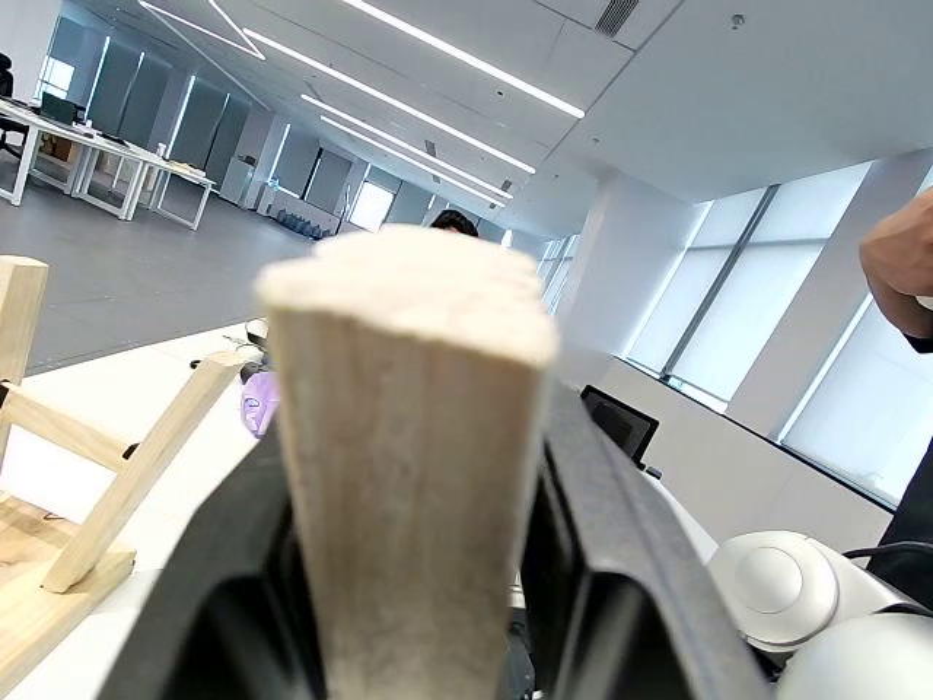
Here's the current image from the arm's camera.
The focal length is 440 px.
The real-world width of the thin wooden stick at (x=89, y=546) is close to 2cm.
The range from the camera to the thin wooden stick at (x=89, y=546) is 31cm.
